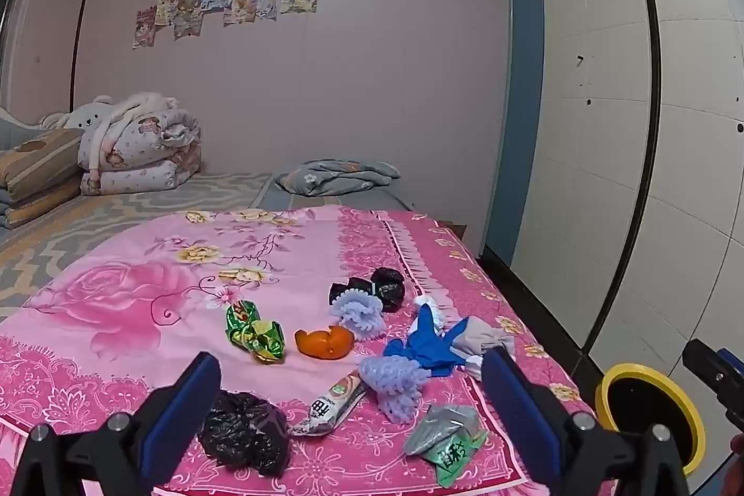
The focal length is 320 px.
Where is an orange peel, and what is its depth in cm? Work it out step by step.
Position in the image: (324, 342)
Opposite edges: (296, 348), (354, 339)
Span in pixels = √((354 - 296)² + (348 - 339)²) = 59 px
Physical span ≈ 7.3 cm
Depth = focal length · physical span / span in pixels = 320 · 7.3 / 59 = 39.6 cm
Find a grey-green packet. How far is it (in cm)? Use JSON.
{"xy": [443, 432], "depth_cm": 22.6}
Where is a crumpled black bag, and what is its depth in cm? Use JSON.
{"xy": [247, 431], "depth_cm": 21.6}
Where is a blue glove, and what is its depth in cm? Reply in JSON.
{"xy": [421, 349], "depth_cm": 37.2}
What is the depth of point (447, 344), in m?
0.40
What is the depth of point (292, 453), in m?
0.24
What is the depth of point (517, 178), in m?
1.58
